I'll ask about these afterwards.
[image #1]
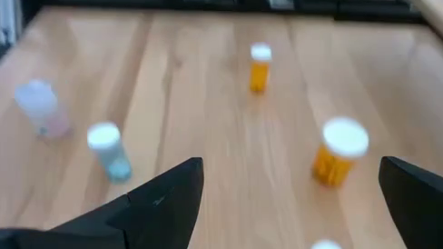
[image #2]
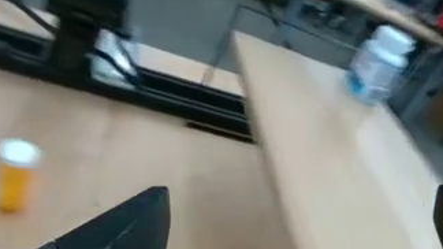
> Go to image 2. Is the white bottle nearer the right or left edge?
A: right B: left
A
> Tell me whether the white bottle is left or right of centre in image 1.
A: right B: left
B
